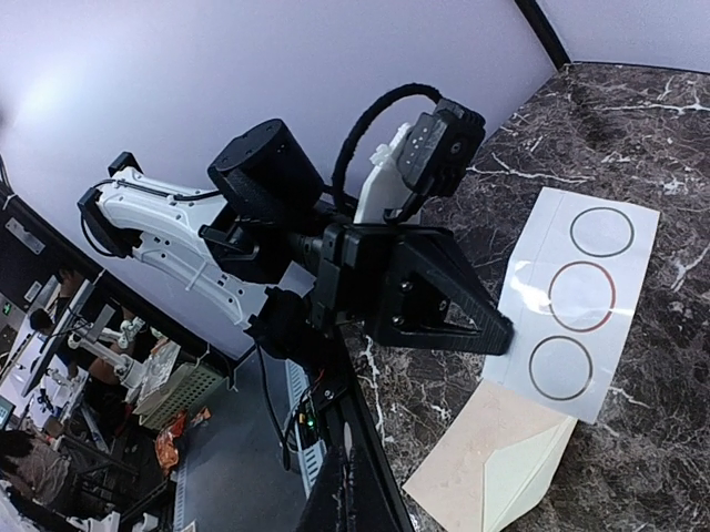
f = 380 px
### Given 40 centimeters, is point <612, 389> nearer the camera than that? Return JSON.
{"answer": true}

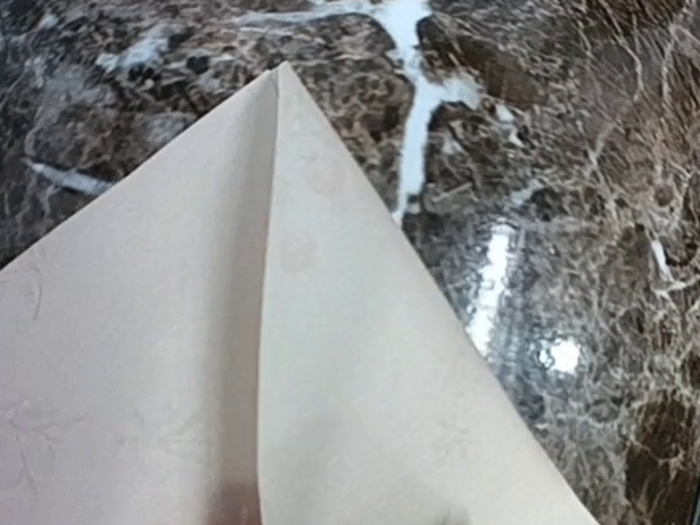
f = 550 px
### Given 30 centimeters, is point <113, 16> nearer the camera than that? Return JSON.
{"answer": true}

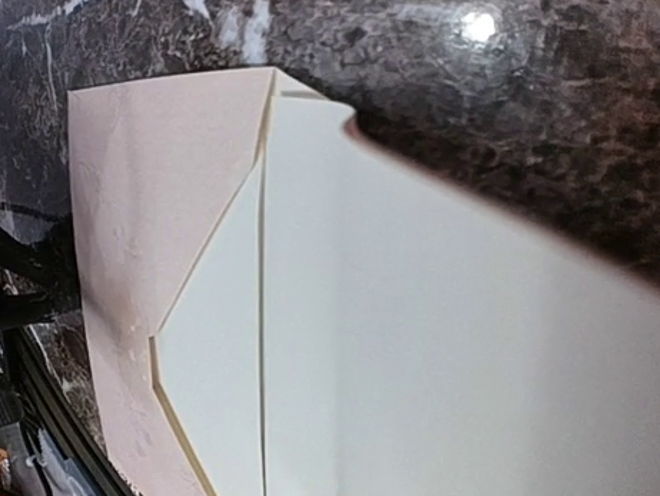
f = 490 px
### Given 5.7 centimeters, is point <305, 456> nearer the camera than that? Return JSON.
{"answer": false}

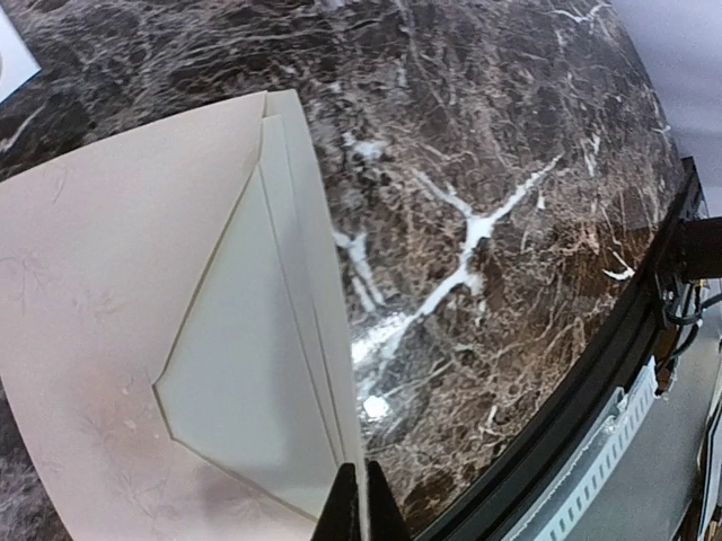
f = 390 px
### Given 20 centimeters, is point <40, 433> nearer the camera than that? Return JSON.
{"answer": true}

